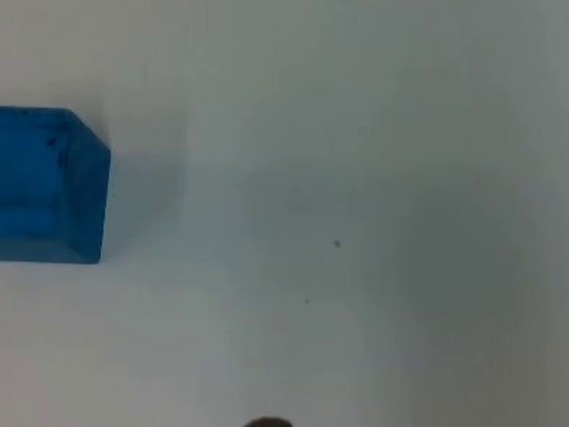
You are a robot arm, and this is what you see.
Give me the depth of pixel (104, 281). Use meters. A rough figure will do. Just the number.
0.37
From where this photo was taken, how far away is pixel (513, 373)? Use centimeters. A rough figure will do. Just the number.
34
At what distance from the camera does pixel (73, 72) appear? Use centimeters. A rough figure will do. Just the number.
39
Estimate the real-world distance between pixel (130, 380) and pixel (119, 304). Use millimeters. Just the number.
31
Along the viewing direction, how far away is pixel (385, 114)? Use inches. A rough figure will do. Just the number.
15
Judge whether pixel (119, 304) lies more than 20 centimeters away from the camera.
Yes.
